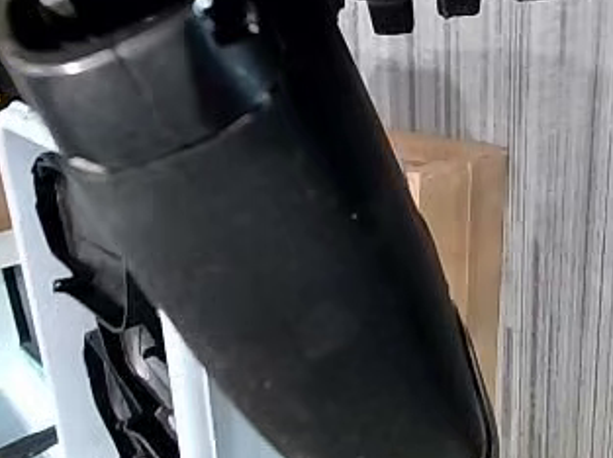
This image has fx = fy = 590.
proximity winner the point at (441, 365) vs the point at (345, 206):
the point at (345, 206)
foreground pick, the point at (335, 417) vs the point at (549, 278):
the point at (335, 417)
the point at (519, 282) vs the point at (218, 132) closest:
the point at (218, 132)
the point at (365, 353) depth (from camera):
3.5 inches
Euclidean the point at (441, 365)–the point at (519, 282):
29.6 inches
